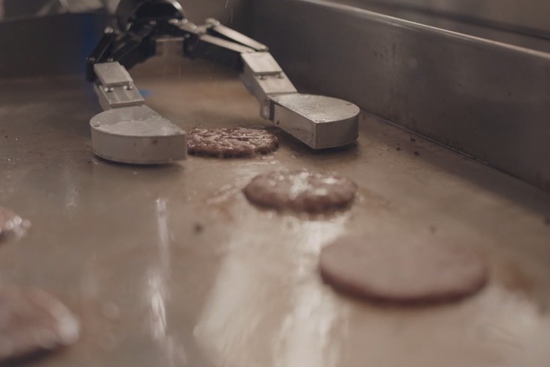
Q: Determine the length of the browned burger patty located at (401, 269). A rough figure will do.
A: 4 inches
